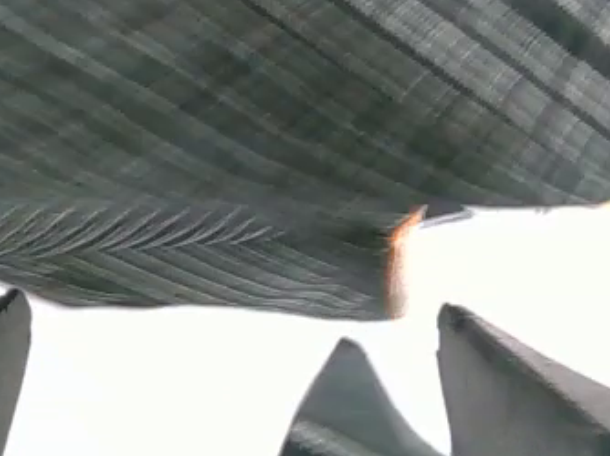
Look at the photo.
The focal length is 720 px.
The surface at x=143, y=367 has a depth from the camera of 25 inches.
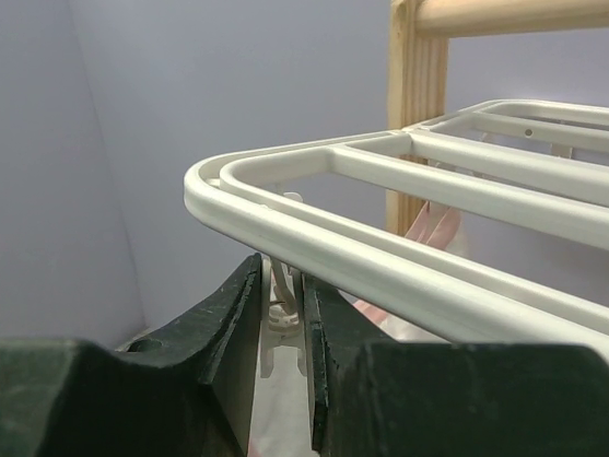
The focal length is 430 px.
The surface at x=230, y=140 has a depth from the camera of 25 inches.
